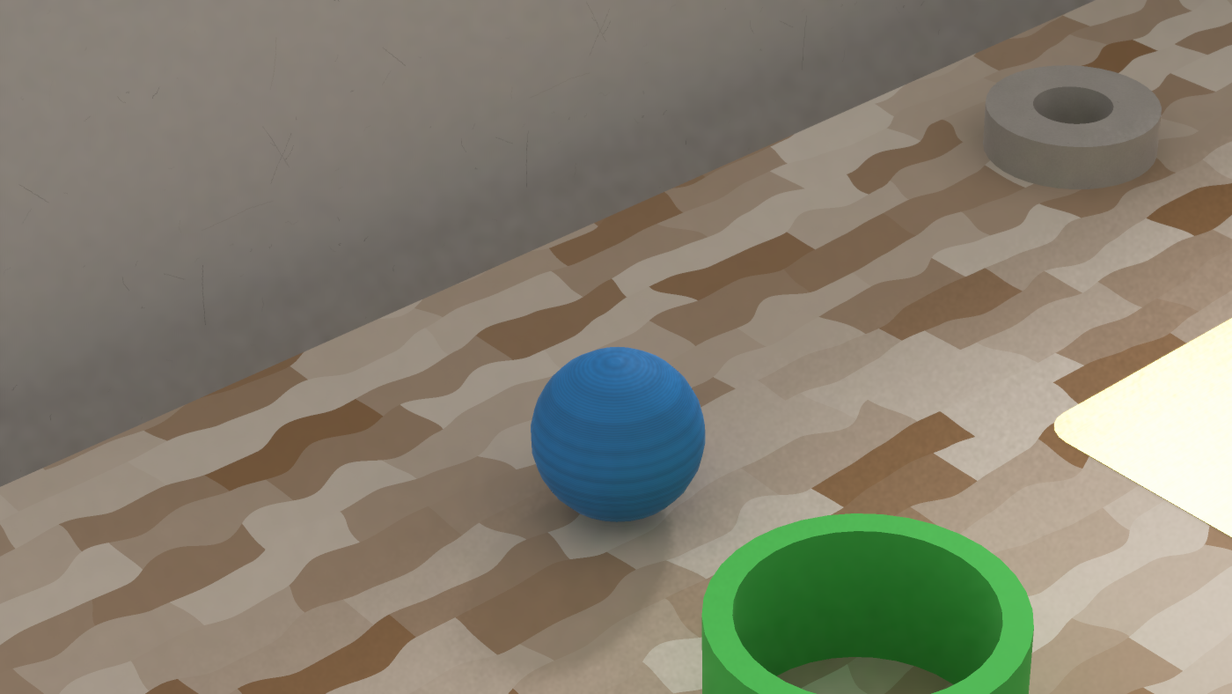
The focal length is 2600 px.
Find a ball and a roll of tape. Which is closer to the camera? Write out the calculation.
Ball: at (618, 434), depth ~ 81.4 cm
Roll of tape: at (1072, 127), depth ~ 102.8 cm
Comparison: 81.4 < 102.8
Closer to the camera: ball
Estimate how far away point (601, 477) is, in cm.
81.8
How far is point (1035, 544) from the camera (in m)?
0.835
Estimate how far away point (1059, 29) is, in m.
1.142
